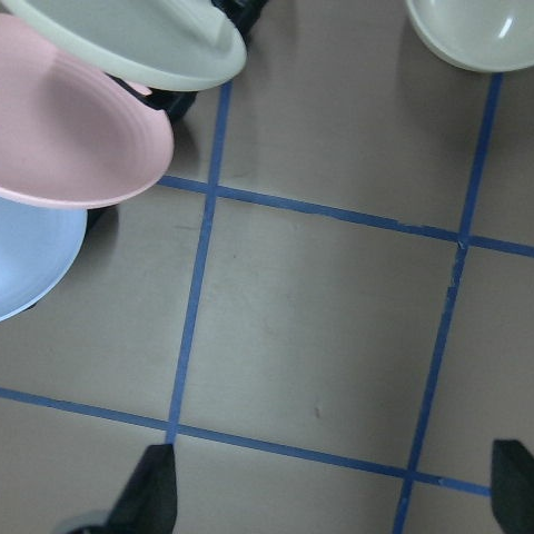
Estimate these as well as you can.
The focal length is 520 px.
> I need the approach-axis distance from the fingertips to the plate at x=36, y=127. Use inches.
10.2 inches
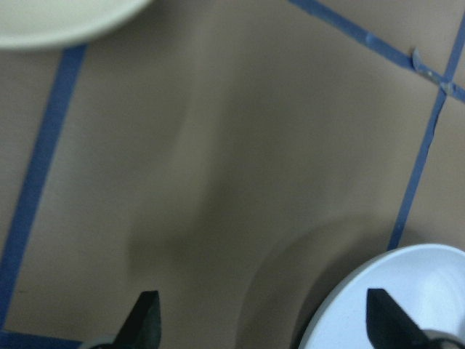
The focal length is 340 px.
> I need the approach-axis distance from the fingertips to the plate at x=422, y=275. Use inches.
4.0 inches
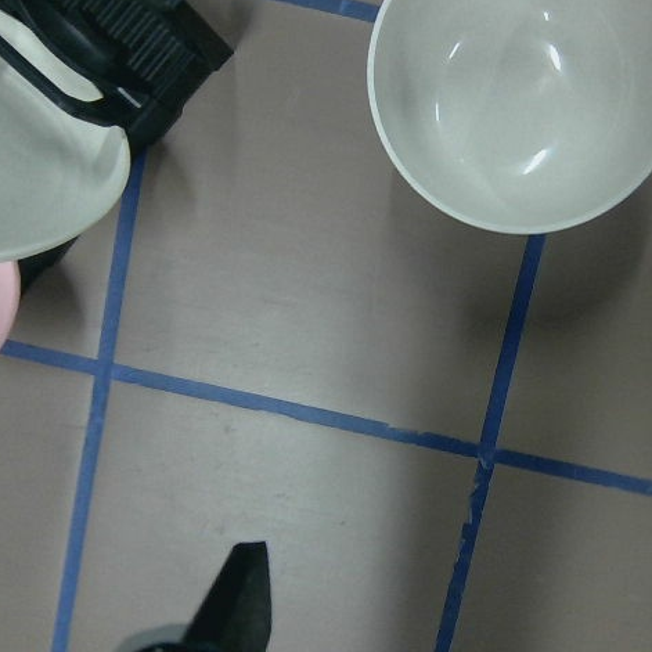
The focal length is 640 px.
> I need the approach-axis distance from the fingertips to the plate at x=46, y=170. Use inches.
7.2 inches
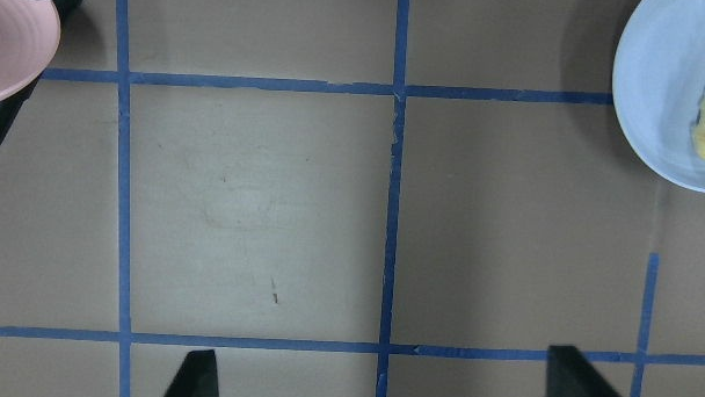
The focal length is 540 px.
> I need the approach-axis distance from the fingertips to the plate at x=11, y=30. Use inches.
10.9 inches
